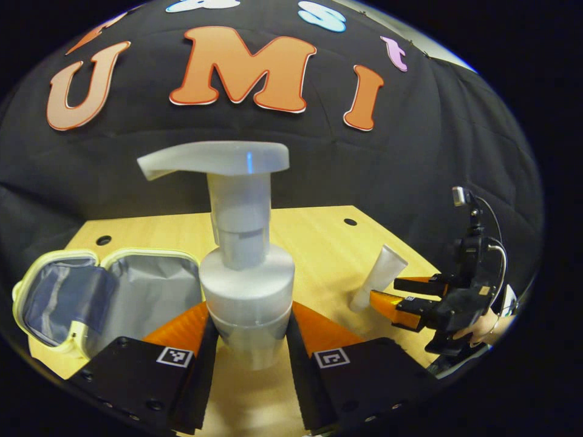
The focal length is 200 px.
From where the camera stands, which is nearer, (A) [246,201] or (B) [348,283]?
(A) [246,201]

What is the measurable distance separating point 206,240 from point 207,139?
1.090ft

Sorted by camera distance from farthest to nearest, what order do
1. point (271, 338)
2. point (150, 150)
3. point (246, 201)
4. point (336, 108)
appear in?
point (336, 108), point (150, 150), point (271, 338), point (246, 201)

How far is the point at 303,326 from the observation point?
101 millimetres

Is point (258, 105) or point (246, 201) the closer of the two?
point (246, 201)

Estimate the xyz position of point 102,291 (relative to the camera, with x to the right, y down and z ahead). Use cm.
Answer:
(-33.8, 15.8, 20.5)

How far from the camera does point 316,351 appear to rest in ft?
0.24

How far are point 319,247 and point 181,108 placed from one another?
593mm

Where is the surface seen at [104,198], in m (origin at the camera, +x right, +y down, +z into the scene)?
(-0.603, -0.082, 0.415)

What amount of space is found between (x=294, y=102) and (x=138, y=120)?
443 mm

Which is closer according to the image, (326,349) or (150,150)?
(326,349)

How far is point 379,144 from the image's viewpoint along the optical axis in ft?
2.49

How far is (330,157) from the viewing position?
27.13 inches

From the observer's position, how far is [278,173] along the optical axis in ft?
2.14

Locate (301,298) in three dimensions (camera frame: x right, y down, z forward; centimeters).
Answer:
(2.8, 19.5, 38.7)

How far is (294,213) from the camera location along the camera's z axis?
29.80 inches

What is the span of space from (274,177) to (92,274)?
0.62 meters

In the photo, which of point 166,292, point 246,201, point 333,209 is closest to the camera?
point 246,201

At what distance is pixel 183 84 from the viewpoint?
31.5 cm

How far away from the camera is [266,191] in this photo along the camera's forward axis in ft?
0.25

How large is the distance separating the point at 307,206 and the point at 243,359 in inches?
28.82

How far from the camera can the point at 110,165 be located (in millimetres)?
363

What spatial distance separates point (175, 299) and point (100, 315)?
0.17m
